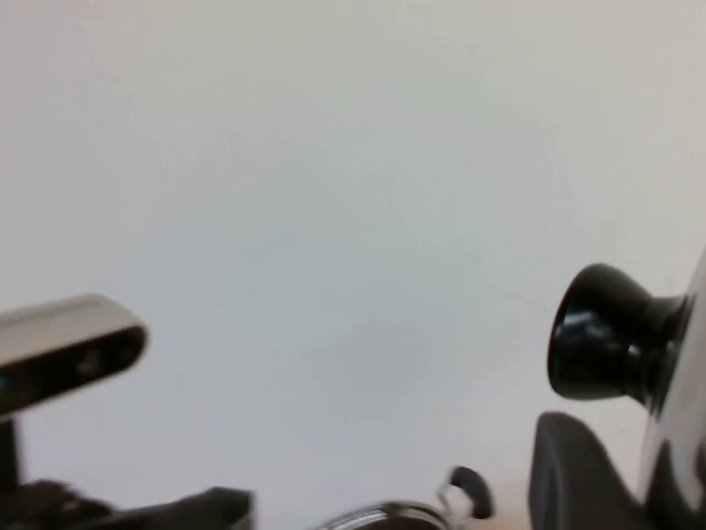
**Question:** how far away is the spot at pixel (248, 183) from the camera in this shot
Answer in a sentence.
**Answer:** From the viewpoint of this photo, the spot at pixel (248, 183) is 48.2 cm away.

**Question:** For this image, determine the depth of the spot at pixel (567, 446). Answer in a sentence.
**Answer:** The estimated depth of the spot at pixel (567, 446) from the camera is 9.9 cm.

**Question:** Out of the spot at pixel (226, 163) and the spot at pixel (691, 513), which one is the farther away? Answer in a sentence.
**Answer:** Of the spot at pixel (226, 163) and the spot at pixel (691, 513), the more distant from the viewpoint is the spot at pixel (226, 163).

